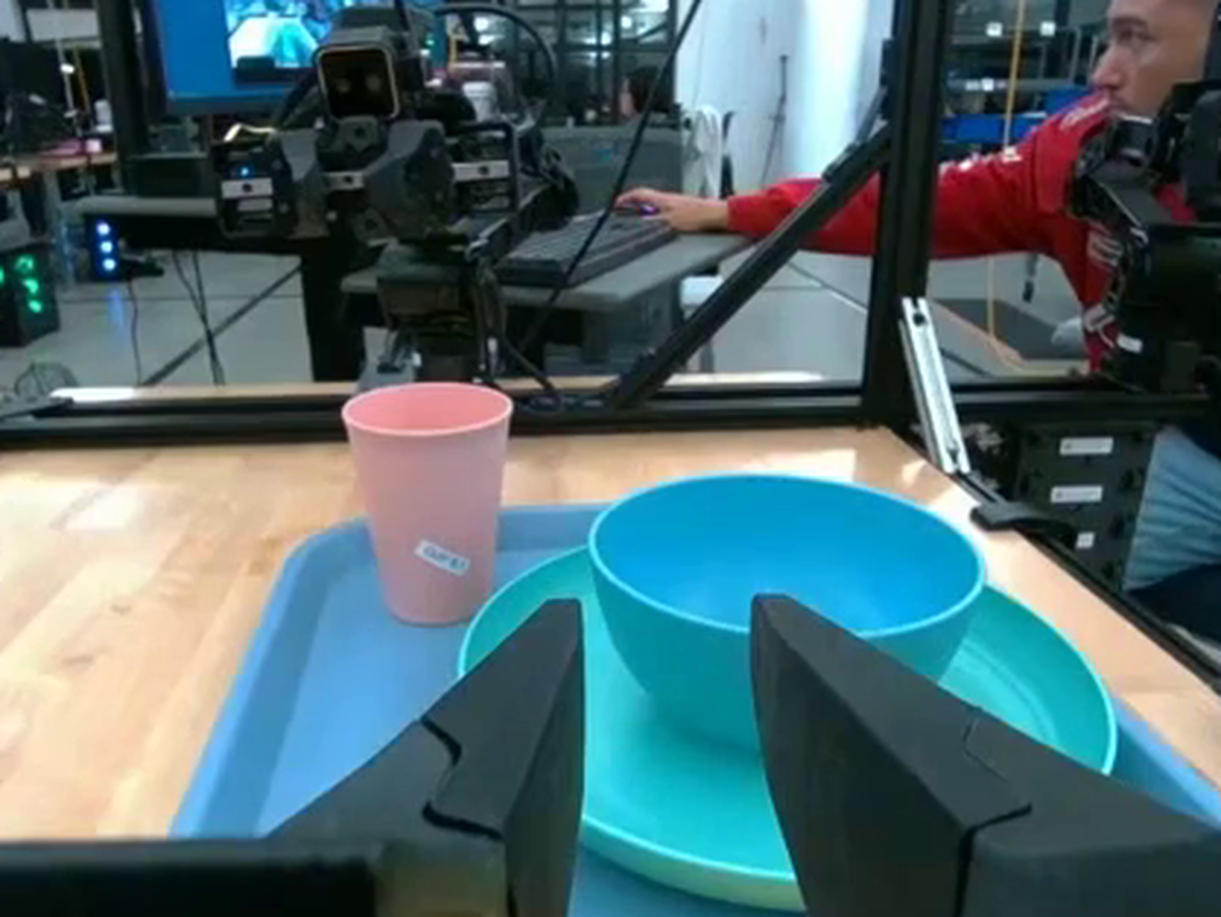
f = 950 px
**What's the camera depth reading for the plate? Roughly is fine.**
about 35 centimeters

**What's the camera depth reading for the pink cup? Roughly is fine.**
about 45 centimeters

**Find the true width of the pink cup. Roughly is fine.**
about 6 centimeters

